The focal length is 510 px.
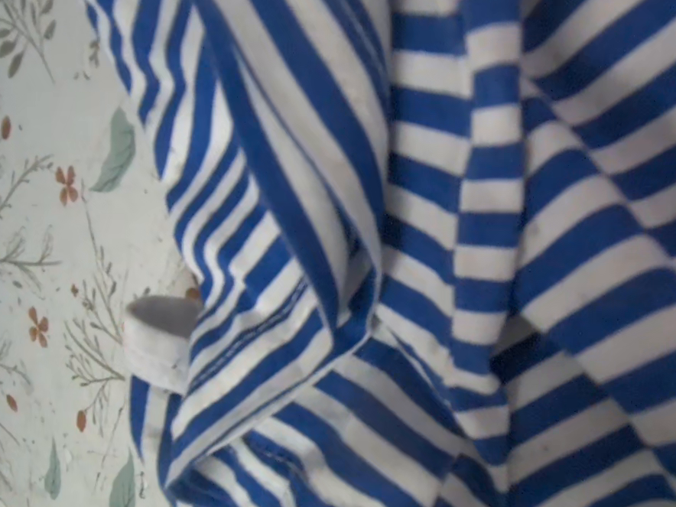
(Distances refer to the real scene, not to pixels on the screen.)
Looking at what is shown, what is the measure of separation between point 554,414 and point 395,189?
0.145 feet

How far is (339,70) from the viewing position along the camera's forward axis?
8.3 centimetres

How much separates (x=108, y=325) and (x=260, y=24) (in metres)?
0.122

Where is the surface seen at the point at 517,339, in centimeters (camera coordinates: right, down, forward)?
(3.0, 1.3, 8.0)

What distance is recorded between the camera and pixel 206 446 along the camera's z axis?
0.384ft

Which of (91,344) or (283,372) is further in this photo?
(91,344)

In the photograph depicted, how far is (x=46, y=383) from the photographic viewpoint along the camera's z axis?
0.686 feet

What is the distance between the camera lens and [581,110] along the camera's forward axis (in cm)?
7.3

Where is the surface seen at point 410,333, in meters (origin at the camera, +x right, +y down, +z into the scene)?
(0.013, 0.013, 0.088)

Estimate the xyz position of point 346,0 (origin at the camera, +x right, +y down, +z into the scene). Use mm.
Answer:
(2, -35, 82)

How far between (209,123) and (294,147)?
0.038 m

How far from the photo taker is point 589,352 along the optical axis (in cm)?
6.6

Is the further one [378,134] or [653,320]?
[378,134]

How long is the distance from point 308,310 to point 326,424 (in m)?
0.022

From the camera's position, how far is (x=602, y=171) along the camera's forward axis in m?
0.068

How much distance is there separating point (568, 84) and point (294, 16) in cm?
4.3

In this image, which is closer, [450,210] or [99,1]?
[450,210]

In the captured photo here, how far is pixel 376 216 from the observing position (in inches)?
3.35

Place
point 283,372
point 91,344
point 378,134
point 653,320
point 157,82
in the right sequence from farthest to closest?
point 91,344 → point 157,82 → point 283,372 → point 378,134 → point 653,320

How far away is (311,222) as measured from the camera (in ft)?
0.290

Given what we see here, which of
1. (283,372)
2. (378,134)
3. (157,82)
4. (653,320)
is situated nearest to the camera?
(653,320)

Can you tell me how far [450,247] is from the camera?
8.1cm
